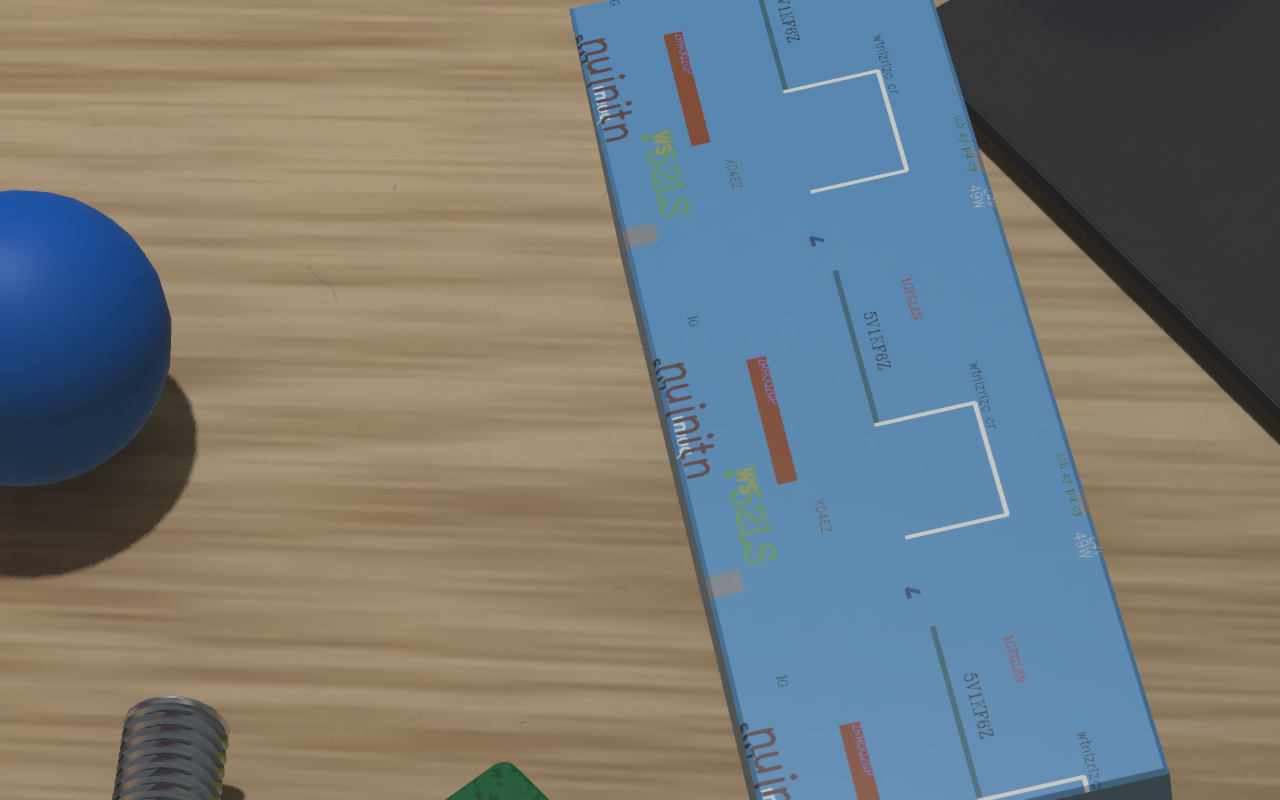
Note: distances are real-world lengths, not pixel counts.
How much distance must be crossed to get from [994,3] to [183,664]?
215 mm

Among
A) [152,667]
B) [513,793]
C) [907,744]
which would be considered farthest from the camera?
[152,667]

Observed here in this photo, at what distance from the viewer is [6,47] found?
1078 millimetres

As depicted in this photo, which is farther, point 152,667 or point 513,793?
point 152,667

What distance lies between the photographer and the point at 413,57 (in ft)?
3.478

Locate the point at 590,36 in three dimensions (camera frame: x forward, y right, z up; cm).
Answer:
(95.4, -0.9, 6.7)

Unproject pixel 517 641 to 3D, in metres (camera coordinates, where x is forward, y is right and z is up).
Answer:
(0.959, -0.023, -0.045)

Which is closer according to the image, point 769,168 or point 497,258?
point 769,168

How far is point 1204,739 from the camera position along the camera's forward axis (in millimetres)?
923

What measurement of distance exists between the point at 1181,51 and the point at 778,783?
239 millimetres

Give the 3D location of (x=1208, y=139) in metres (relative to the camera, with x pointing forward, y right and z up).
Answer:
(1.005, 0.111, 0.051)

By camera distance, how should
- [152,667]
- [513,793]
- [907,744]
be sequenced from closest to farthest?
[907,744] < [513,793] < [152,667]

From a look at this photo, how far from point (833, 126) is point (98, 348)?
146 mm

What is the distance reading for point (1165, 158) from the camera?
100.3 cm

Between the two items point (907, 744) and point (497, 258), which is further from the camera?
point (497, 258)

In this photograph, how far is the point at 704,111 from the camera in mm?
938

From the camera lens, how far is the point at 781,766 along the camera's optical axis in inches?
33.14

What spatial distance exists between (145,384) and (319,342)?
5.0 centimetres

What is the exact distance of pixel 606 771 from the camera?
3.074 ft

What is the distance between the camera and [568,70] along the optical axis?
105.2 cm

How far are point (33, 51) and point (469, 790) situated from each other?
0.802ft

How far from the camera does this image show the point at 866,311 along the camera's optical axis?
0.902m

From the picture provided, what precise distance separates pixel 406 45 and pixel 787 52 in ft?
0.459
